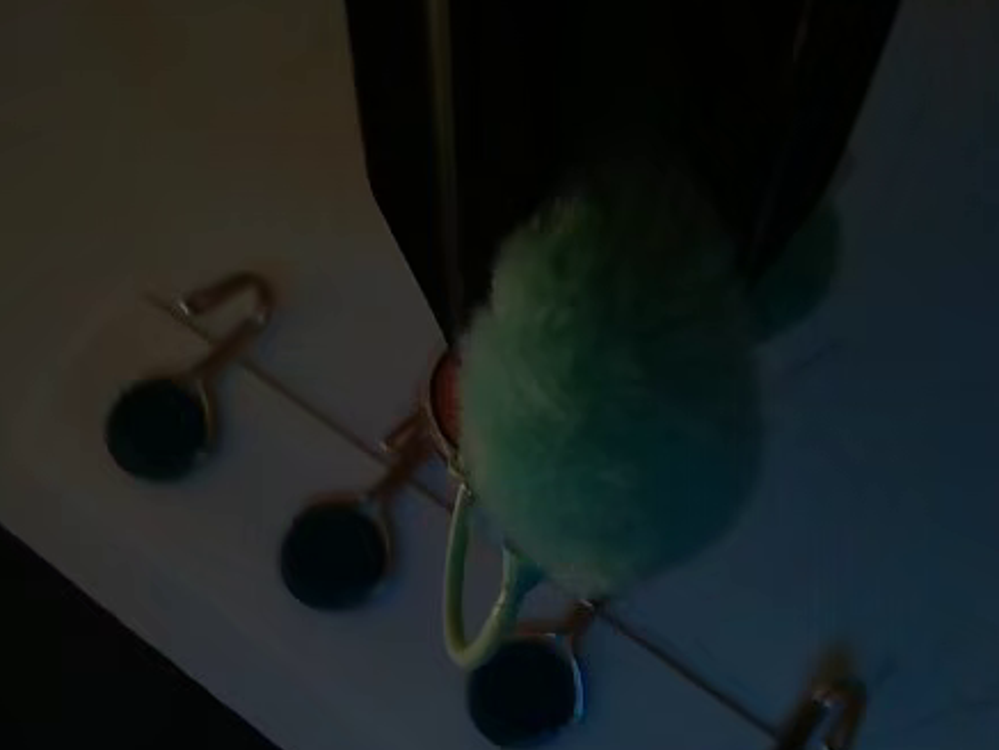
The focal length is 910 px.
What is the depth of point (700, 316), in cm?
6.8
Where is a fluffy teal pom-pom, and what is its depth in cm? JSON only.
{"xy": [609, 410], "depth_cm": 6.9}
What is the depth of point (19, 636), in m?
0.224
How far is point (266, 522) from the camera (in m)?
0.211
